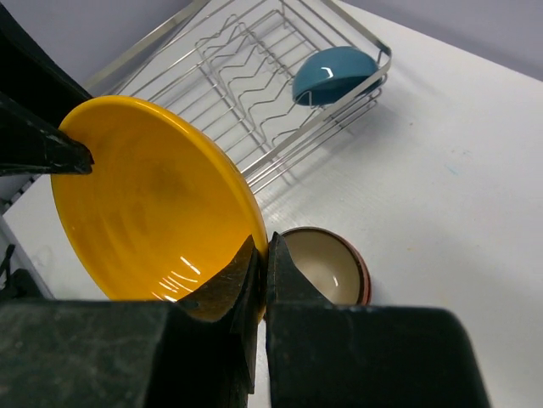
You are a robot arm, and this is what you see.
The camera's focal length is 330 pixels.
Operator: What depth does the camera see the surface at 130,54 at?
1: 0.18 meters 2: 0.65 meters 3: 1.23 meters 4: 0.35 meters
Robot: 2
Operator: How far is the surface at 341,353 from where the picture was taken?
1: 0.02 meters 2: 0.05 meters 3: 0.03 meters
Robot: 3
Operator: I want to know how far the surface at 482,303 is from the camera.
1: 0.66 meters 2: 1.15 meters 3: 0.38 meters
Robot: 3
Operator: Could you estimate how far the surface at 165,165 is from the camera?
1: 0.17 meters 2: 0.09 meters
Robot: 1
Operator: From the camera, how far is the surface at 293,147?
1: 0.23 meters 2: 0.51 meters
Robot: 2
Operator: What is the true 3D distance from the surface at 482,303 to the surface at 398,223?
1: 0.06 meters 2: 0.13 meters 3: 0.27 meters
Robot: 2
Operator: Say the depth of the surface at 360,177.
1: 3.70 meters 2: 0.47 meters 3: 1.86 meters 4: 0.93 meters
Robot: 2
